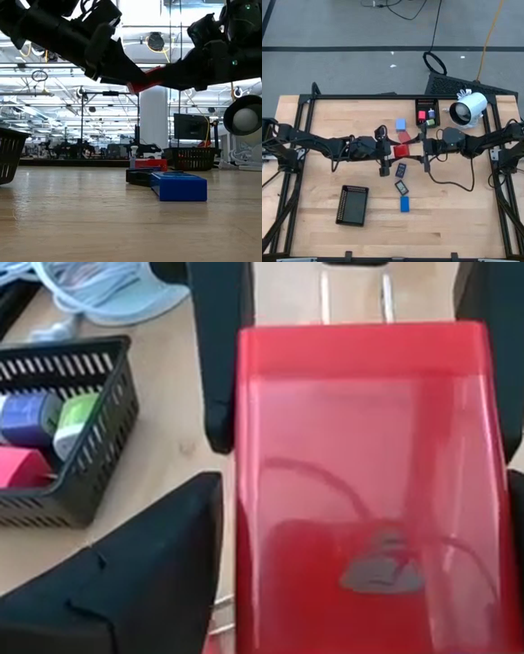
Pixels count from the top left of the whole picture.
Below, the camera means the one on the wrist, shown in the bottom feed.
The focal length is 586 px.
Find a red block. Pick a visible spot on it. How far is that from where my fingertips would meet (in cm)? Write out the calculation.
Where the fingertips would meet: at (354, 490), depth ≈ 11.0 cm
Red block: at (371, 491), depth ≈ 9.6 cm
Forward = object depth - fingertip depth = 9.6 - 11.0 = -1.4 cm
Right of the fingertips ≈ 0.2 cm
Down from the fingertips ≈ -0.2 cm
Distance = √(forward² + right² + down²) = √((-1.4)² + 0.2² + (-0.2)²) = 1.4 cm
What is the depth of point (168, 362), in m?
0.405
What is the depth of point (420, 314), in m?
0.382
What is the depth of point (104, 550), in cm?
7.4
